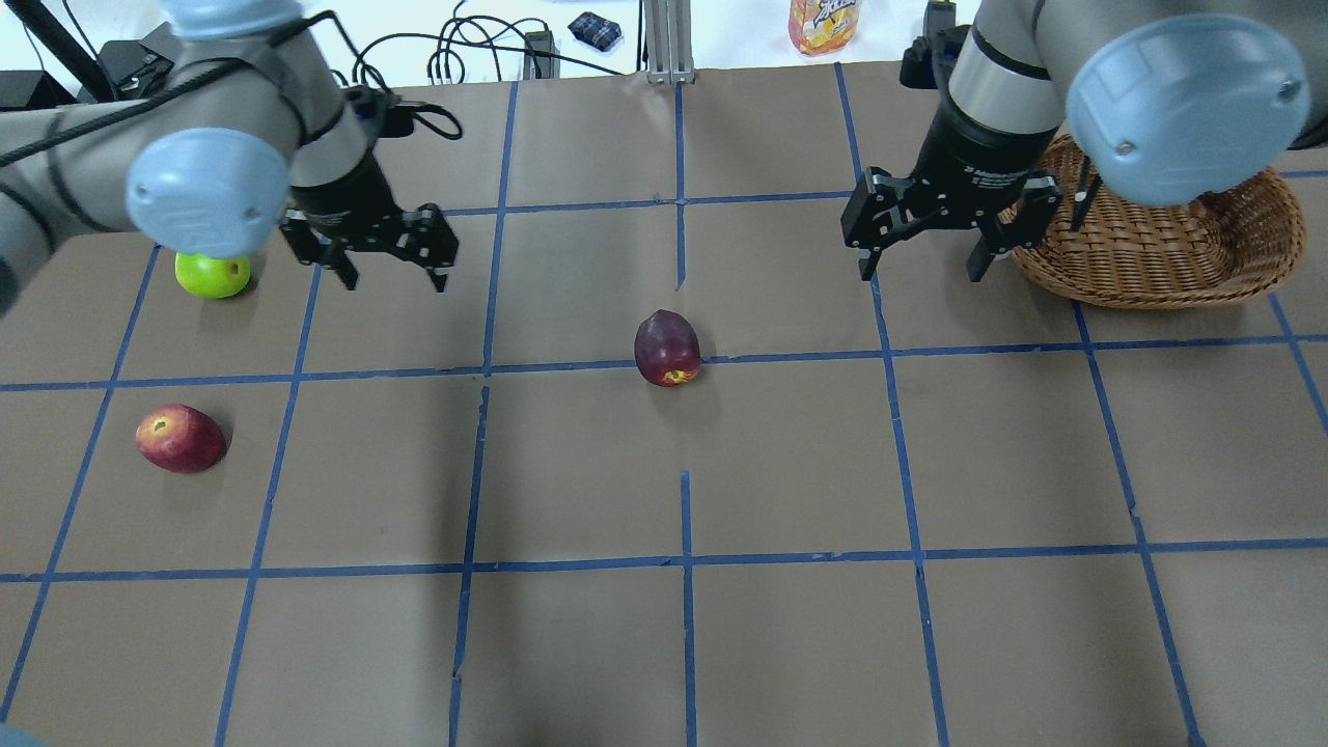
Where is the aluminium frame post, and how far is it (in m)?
(667, 23), 0.973 m
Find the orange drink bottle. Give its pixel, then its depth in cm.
(815, 27), 114.4 cm
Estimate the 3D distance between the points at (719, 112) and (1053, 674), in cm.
80.9
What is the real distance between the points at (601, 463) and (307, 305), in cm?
45.1
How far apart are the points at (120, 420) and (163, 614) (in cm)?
26.3
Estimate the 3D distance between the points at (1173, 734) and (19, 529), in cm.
125.5
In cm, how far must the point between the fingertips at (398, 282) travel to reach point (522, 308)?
22.3
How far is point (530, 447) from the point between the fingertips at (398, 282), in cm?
24.3
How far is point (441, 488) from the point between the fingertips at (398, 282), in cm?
24.8
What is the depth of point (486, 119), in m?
1.062
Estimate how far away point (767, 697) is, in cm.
72.2
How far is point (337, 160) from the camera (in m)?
0.551
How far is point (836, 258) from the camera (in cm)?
93.7
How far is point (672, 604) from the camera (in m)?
0.768
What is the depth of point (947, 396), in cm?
84.5
